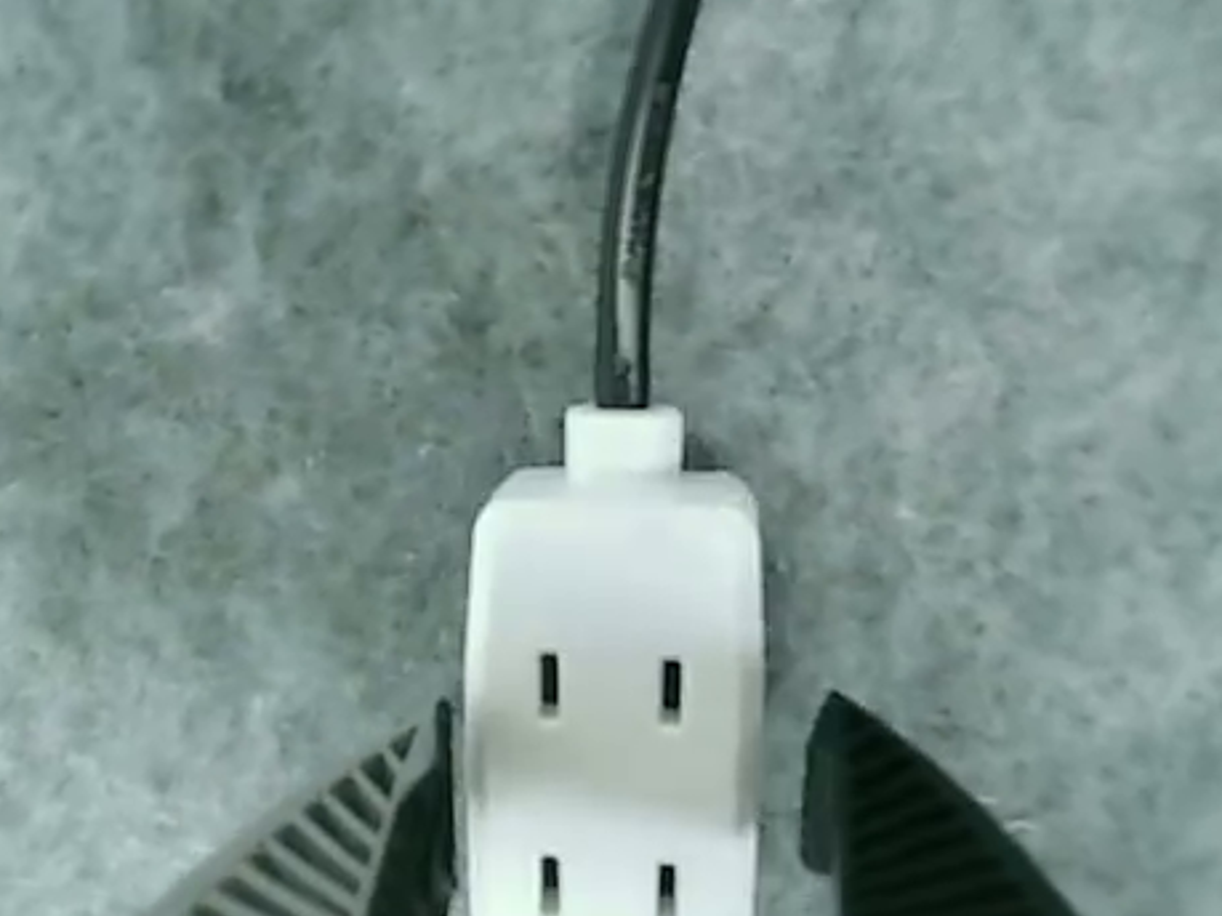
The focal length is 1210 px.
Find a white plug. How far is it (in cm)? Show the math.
Location: (616, 635)
Opposite edges: (468, 682), (763, 688)
Span in the image = √((763 − 468)² + (688 − 682)²) = 295 px
Actual span ≈ 2.8 cm
Depth = focal length × actual span / span in the image = 1210 × 2.8 / 295 = 11.5 cm
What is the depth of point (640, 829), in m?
0.118
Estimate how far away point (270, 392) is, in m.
0.129
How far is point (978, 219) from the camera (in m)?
0.118
